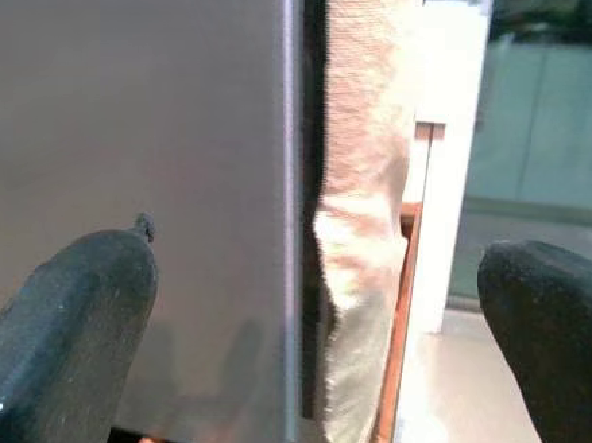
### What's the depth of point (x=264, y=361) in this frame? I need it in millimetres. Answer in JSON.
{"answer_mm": 290}

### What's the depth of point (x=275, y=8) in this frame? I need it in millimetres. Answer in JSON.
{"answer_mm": 201}

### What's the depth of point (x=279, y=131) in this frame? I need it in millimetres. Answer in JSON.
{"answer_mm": 225}

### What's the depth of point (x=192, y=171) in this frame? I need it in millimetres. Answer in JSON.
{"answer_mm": 247}

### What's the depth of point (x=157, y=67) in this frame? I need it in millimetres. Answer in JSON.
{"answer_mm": 226}

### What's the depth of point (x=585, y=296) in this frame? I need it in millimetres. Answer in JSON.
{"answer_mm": 75}

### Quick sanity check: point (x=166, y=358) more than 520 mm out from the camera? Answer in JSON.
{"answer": false}

